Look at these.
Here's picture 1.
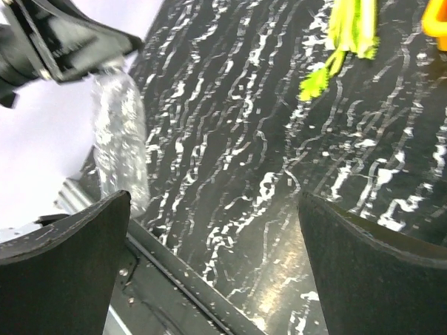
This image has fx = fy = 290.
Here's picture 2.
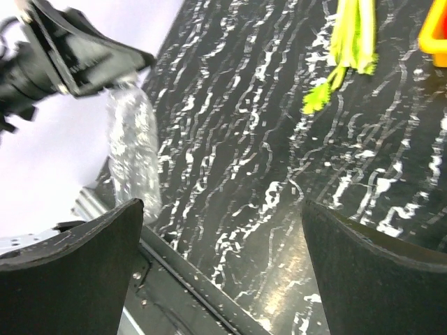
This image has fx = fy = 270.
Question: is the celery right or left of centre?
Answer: right

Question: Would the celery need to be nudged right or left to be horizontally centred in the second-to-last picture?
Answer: left

